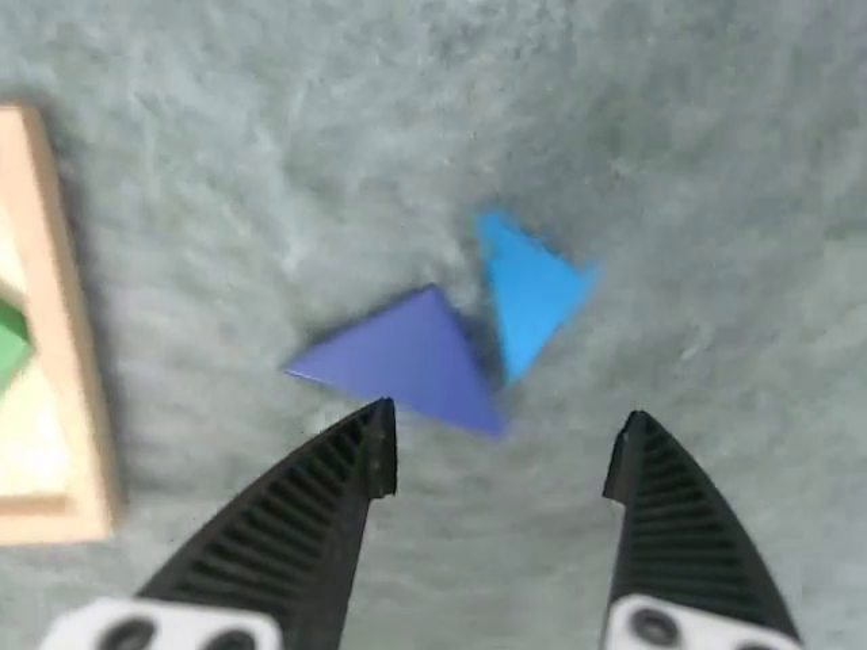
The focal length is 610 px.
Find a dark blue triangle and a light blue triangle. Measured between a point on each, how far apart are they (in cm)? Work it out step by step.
Dark blue triangle: pixel (408, 360), depth ≈ 16.9 cm
Light blue triangle: pixel (531, 290), depth ≈ 16.2 cm
Gap in the image plane ≈ 3.8 cm
Depth gap = 16.9 - 16.2 = 0.7 cm
Total distance = √(gap in the image plane² + depth gap²) = √(3.8² + 0.7²) = 3.9 cm
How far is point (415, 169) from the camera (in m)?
0.161
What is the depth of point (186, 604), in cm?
7.8
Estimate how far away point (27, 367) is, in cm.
17.2
